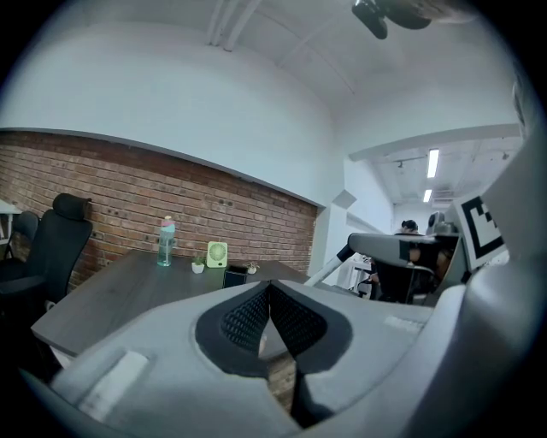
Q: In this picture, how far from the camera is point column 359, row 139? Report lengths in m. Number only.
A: 1.382
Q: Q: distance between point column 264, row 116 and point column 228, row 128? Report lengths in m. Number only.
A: 0.401
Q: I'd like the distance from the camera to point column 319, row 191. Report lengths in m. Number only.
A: 1.395
